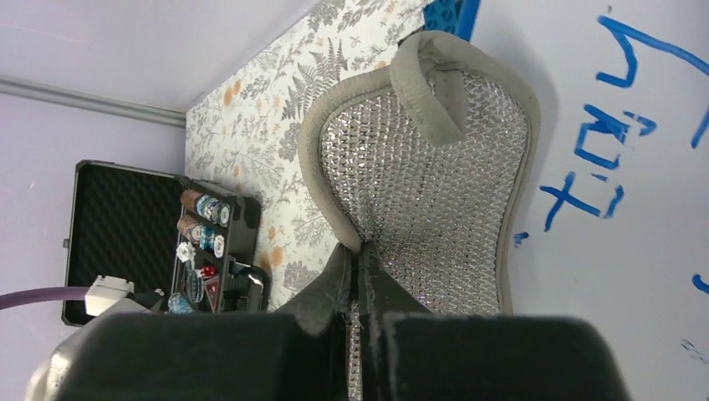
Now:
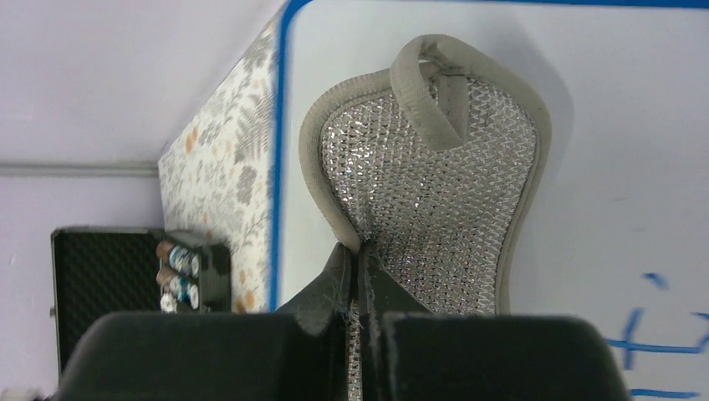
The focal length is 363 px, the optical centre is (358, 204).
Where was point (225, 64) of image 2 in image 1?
[286, 19]
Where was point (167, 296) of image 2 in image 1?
[185, 245]
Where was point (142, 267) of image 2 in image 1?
[162, 213]
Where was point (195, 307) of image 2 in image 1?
[219, 256]
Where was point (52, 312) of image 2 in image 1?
[65, 243]
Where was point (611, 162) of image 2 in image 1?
out of view
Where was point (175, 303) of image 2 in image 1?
[194, 252]
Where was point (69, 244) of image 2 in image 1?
[92, 178]
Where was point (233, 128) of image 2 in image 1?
[286, 84]
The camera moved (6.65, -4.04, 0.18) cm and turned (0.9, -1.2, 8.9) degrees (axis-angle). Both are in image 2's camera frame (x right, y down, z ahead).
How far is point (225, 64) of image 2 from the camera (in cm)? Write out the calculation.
In image 1: (286, 19)
Lens distortion: small
Corrected for the turn = (286, 19) rotated by (-0.9, 1.2, -8.9) degrees = (267, 40)
Shift in x = 267 - 225 = 42 px
Pixels from centre = 267 - 358 = -91 px
Depth = (focal length × move right - pixels from centre × move ahead) / shift = (363 × 6.65 - (-91) × 0.18) / 42 = (2413.95 - (-16.38)) / 42 = 2430.33 / 42 = 57.9 cm
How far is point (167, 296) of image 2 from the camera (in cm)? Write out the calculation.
In image 1: (185, 245)
Lens distortion: small
Corrected for the turn = (185, 245) rotated by (-0.9, 1.2, -8.9) degrees = (203, 276)
Shift in x = 203 - 167 = 36 px
Pixels from centre = 203 - 358 = -155 px
Depth = (focal length × move right - pixels from centre × move ahead) / shift = (363 × 6.65 - (-155) × 0.18) / 36 = (2413.95 - (-27.9)) / 36 = 2441.85 / 36 = 67.8 cm
